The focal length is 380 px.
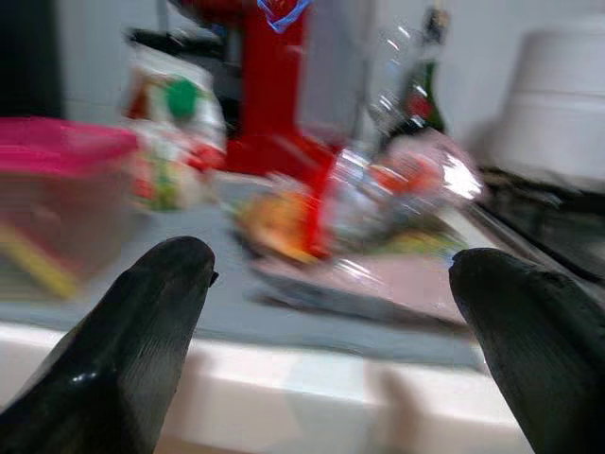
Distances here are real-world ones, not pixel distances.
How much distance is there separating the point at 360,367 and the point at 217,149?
8.81 inches

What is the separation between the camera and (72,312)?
0.531ft

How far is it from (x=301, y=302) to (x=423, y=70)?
1.576 ft

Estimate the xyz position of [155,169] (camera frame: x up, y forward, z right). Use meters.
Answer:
(0.040, 0.287, -0.111)

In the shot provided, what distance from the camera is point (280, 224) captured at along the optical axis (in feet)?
0.612

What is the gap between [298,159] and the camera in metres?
0.465

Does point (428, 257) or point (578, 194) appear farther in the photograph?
point (578, 194)

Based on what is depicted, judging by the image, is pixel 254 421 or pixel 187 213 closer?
pixel 254 421

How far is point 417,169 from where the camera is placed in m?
0.214

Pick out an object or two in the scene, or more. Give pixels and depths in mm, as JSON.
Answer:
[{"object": "bag", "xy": [378, 209], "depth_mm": 196}, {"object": "container", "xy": [58, 189], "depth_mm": 148}]

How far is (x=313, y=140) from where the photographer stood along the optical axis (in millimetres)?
459

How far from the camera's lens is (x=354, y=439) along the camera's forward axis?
14.2 centimetres

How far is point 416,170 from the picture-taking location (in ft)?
0.699

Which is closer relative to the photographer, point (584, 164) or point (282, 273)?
point (282, 273)

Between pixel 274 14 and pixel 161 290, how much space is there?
0.417 metres

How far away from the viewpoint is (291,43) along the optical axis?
1.385ft

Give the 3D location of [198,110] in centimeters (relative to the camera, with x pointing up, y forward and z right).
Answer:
(8.9, 30.3, -8.3)

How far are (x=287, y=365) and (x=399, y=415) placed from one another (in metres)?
0.046
